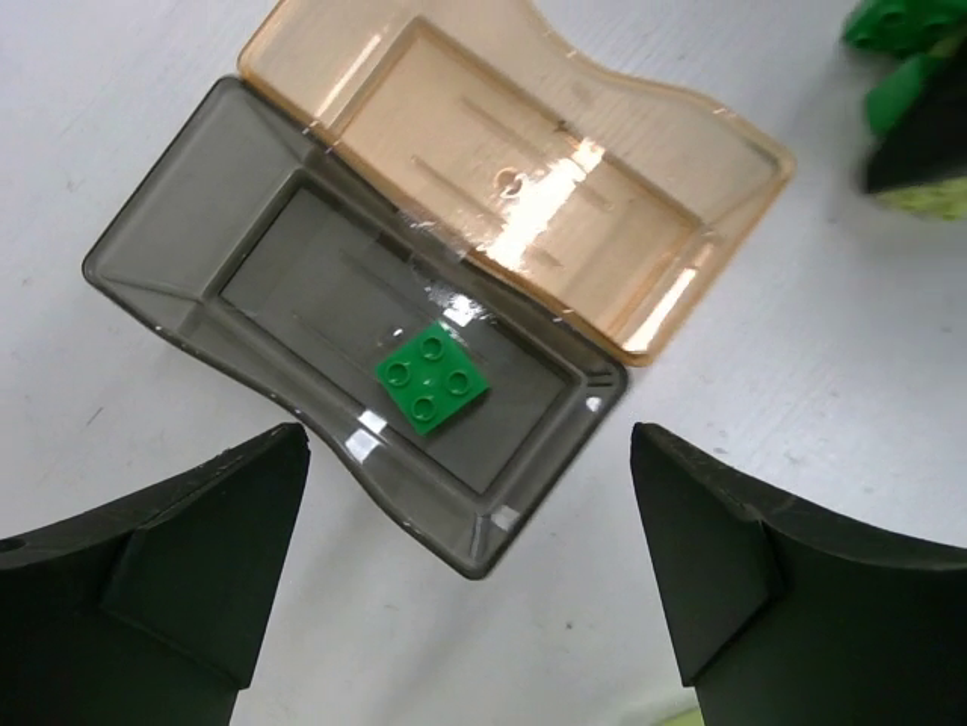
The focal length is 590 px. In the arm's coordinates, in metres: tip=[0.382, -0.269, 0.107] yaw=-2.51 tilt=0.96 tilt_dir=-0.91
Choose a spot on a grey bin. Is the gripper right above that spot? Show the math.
Grey bin: at (304, 303)
Going straight down, the gripper lands at: (484, 428)
Offset right in the picture ~ -0.074 m
Offset up in the picture ~ 0.052 m
Picture right, in the arm's axes = (cos(yaw), sin(yaw)) = (cos(-2.51), sin(-2.51)) = (-0.807, -0.590)
Picture up, in the arm's axes = (-sin(yaw), cos(yaw)) = (0.590, -0.807)
Move = offset right * picture right + offset up * picture up = -0.074 * (-0.807, -0.590) + 0.052 * (0.590, -0.807) = (0.090, 0.002) m
New position = tip + move = (0.382, -0.269) + (0.090, 0.002) = (0.472, -0.267) m
Length of the move = sqrt(0.090**2 + 0.002**2) = 0.090 m
Lined up (within 0.02 m)? 0.090 >= 0.02, so no
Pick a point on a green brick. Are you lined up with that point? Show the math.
Green brick: at (434, 380)
Going straight down, the gripper lands at: (484, 428)
Offset right in the picture ~ -0.017 m
Offset up in the picture ~ 0.017 m
Picture right, in the arm's axes = (cos(yaw), sin(yaw)) = (cos(-2.51), sin(-2.51)) = (-0.807, -0.590)
Picture up, in the arm's axes = (-sin(yaw), cos(yaw)) = (0.590, -0.807)
Move = offset right * picture right + offset up * picture up = -0.017 * (-0.807, -0.590) + 0.017 * (0.590, -0.807) = (0.024, -0.004) m
New position = tip + move = (0.382, -0.269) + (0.024, -0.004) = (0.406, -0.273) m
Length of the move = sqrt(0.024**2 + (-0.004)**2) = 0.024 m
Lined up (within 0.02 m)? 0.024 >= 0.02, so no
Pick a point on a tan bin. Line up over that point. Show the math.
Tan bin: at (514, 182)
Going straight down, the gripper lands at: (484, 428)
Offset right in the picture ~ 0.014 m
Offset up in the picture ~ 0.100 m
Picture right, in the arm's axes = (cos(yaw), sin(yaw)) = (cos(-2.51), sin(-2.51)) = (-0.807, -0.590)
Picture up, in the arm's axes = (-sin(yaw), cos(yaw)) = (0.590, -0.807)
Move = offset right * picture right + offset up * picture up = 0.014 * (-0.807, -0.590) + 0.100 * (0.590, -0.807) = (0.048, -0.089) m
New position = tip + move = (0.382, -0.269) + (0.048, -0.089) = (0.430, -0.358) m
Length of the move = sqrt(0.048**2 + (-0.089)**2) = 0.101 m
Lined up to begin with (within 0.02 m)? 0.101 >= 0.02, so no
